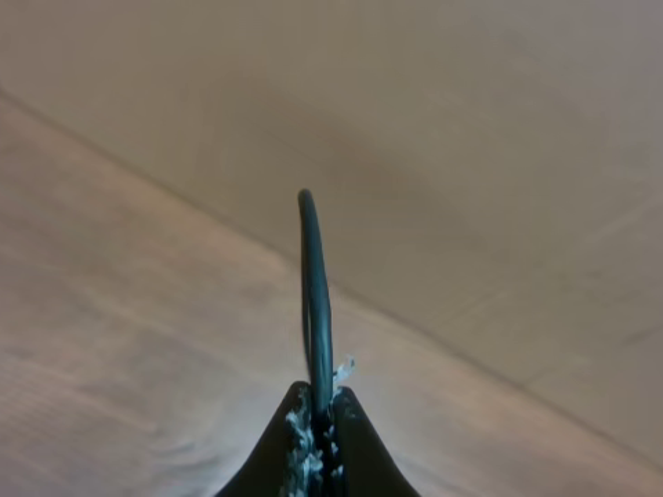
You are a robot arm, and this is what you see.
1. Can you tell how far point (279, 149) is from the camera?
It's roughly 48.3 centimeters from the lens.
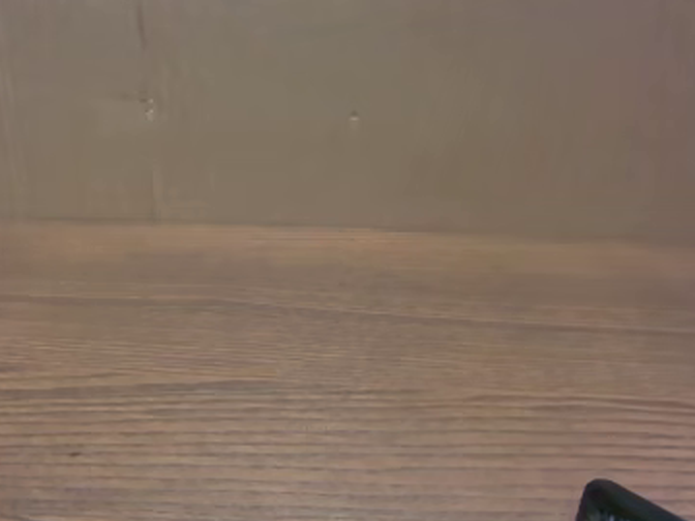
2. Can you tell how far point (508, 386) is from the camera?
It's roughly 41.6 centimeters from the lens.
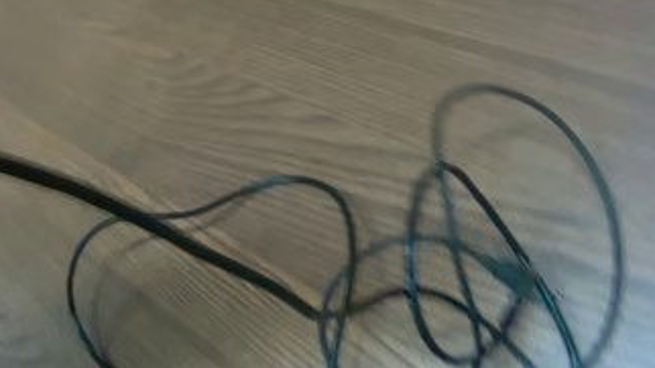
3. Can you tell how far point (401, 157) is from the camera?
It's roughly 47.6 centimeters from the lens.
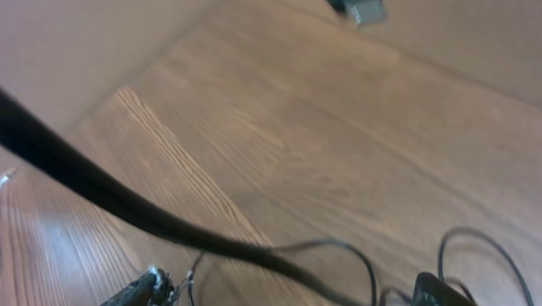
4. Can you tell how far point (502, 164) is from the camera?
It's roughly 42.9 centimeters from the lens.
